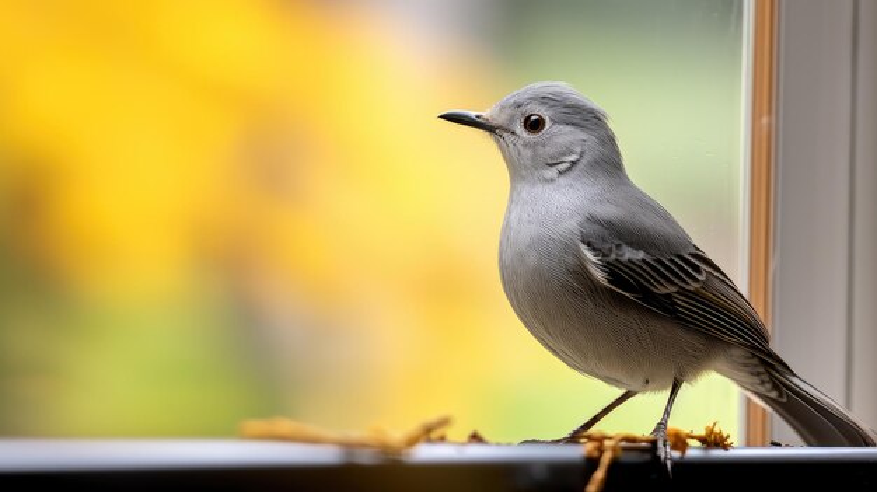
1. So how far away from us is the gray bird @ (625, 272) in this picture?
It's 43.3 centimetres away.
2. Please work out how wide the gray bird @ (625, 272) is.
Something like 5.3 centimetres.
